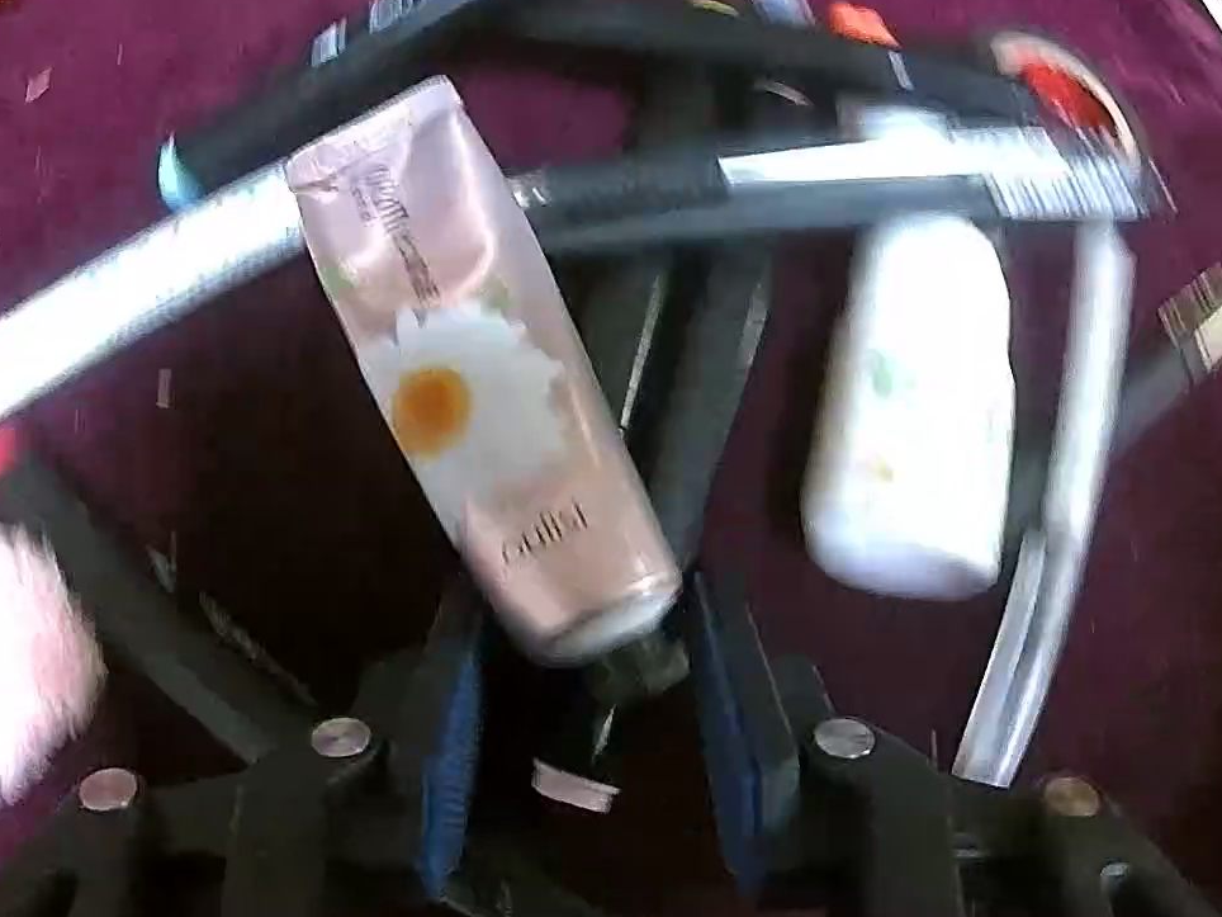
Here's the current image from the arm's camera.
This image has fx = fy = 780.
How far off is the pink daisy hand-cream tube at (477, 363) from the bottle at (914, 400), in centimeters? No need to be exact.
7 cm
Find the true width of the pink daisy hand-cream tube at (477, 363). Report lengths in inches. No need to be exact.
1 in
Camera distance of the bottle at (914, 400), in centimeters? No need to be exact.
12 cm
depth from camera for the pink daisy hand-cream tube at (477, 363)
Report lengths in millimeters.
104 mm
